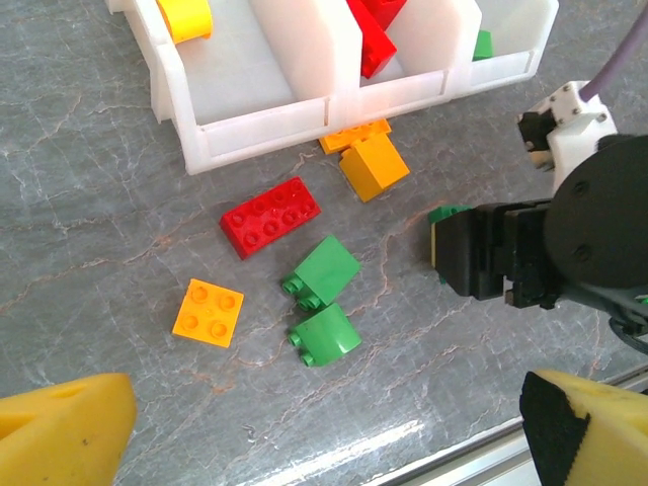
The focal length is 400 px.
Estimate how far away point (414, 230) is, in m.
0.336
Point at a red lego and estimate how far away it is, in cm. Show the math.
Position in the image: (261, 220)
Opposite edges: (229, 239), (308, 192)
Apparent span = sqrt((308 - 229)^2 + (239 - 192)^2) = 92 px
Physical span ≈ 6.6 cm
Distance from the camera = focal length * physical span / apparent span = 400 * 6.6 / 92 = 28.7 cm
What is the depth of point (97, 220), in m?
0.249
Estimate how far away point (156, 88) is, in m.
0.250
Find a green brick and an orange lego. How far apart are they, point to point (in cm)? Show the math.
Green brick: at (320, 277), depth ≈ 26.1 cm
Orange lego: at (210, 309), depth ≈ 22.2 cm
Gap in the image plane ≈ 6.3 cm
Depth gap = 26.1 - 22.2 = 3.9 cm
Total distance = sqrt(gap in the image plane^2 + depth gap^2) = sqrt(6.3^2 + 3.9^2) = 7.4 cm
